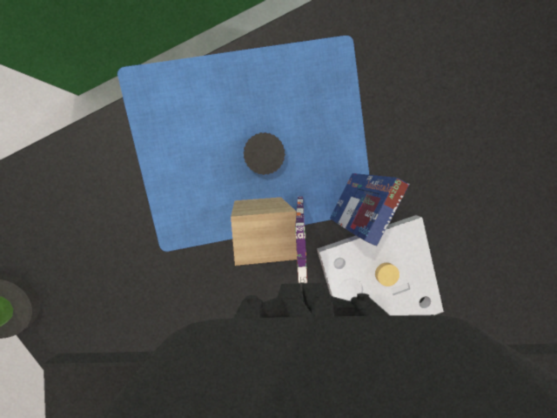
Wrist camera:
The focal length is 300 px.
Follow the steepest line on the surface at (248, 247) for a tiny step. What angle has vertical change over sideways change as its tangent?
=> 0°.
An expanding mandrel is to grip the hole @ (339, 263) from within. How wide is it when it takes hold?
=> 0.8 inches.
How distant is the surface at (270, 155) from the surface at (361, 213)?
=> 6.0 inches.
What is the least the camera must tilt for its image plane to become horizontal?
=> 11°.
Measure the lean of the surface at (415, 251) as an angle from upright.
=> 90°.
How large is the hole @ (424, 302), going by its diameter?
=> 0.8 inches.
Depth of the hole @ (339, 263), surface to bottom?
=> 0.4 inches.
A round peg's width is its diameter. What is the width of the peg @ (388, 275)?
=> 1.4 inches.
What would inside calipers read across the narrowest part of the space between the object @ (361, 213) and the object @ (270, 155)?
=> 4.2 inches.
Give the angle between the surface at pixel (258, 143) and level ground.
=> 0°.
